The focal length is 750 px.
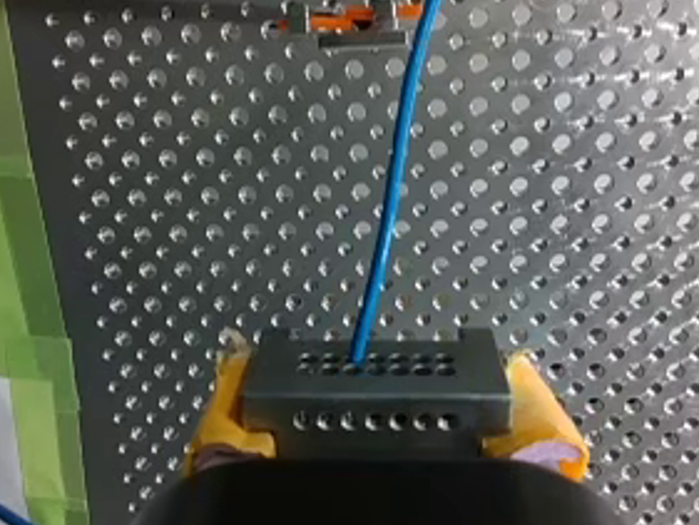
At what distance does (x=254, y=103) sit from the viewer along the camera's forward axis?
14.87 inches

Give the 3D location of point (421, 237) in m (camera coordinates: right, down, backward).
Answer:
(0.037, -0.013, -0.386)

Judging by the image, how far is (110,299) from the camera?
0.420 metres

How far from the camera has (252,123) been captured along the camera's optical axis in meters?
0.381

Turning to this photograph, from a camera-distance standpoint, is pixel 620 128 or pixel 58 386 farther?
pixel 58 386

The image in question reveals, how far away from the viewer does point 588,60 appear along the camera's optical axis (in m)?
0.352

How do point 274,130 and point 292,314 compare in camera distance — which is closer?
point 274,130

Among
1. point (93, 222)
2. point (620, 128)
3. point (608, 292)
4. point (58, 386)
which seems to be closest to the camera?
point (620, 128)

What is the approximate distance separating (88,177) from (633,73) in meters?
0.279

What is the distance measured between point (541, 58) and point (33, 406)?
0.344 m

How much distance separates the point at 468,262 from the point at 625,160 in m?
0.091

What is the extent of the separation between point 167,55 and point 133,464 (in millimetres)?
238

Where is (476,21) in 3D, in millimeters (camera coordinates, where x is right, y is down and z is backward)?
(60, -113, -353)

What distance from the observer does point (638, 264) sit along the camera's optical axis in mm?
377

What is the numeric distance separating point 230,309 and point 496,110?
176 millimetres

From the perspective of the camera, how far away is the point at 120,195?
0.401 m

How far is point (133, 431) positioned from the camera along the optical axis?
444mm

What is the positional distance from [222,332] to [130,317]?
0.173ft

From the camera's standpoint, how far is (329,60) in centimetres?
36.8

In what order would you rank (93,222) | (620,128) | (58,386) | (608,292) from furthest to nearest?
(58,386) → (93,222) → (608,292) → (620,128)

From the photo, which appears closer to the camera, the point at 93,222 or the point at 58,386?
the point at 93,222

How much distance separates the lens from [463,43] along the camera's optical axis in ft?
1.172

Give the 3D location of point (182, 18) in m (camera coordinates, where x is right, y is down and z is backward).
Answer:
(-0.081, -0.119, -0.371)
